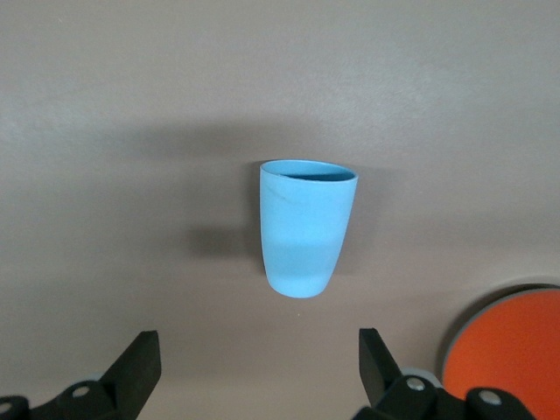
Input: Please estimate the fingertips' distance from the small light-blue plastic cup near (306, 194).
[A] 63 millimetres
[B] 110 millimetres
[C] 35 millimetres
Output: [B] 110 millimetres
